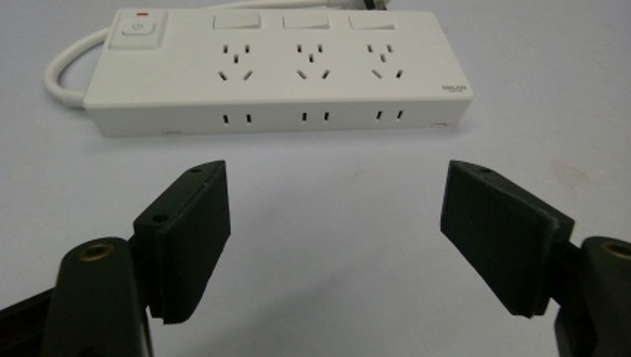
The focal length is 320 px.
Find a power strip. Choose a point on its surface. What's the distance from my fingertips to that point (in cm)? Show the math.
Where the fingertips would meet: pixel (344, 184), depth ≈ 11.2 cm
Power strip: pixel (204, 70), depth ≈ 18.1 cm
Forward = object depth - fingertip depth = 18.1 - 11.2 = 6.9 cm
Right of the fingertips ≈ -7.2 cm
Down from the fingertips ≈ -6.3 cm
Straight-line distance = sqrt(forward^2 + right^2 + down^2) = sqrt(6.9^2 + (-7.2)^2 + (-6.3)^2) = 11.8 cm
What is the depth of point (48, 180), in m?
0.165
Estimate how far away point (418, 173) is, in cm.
18.4
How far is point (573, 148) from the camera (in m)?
0.202
